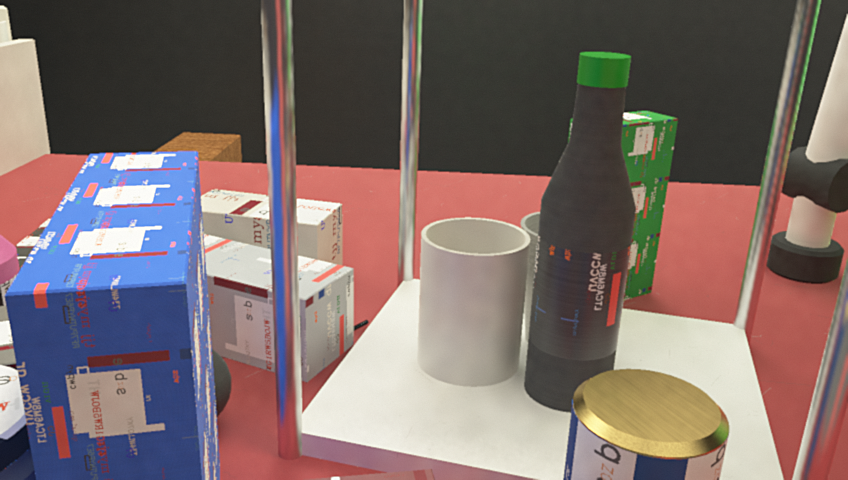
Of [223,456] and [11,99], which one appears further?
[11,99]

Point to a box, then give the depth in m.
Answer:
[119, 327], 0.248 m

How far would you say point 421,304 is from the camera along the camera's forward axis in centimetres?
54.6

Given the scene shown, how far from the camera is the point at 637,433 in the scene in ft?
1.020

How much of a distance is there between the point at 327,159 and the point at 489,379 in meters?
2.794

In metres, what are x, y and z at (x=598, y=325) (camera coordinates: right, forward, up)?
(0.112, 0.491, -0.055)

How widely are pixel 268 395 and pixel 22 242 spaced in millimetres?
319

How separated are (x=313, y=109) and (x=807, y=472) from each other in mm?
2945

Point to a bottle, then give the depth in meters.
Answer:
[583,242], 0.471 meters

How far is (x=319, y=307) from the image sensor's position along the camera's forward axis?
0.563 meters

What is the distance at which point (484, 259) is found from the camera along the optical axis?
1.657ft

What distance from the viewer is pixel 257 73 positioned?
3142mm

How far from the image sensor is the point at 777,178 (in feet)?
1.941

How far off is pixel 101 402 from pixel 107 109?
128.21 inches

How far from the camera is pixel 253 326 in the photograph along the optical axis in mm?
574

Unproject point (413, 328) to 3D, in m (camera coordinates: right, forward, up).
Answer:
(-0.008, 0.619, -0.072)

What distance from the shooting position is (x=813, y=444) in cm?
38.8

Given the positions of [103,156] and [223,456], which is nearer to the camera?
[103,156]
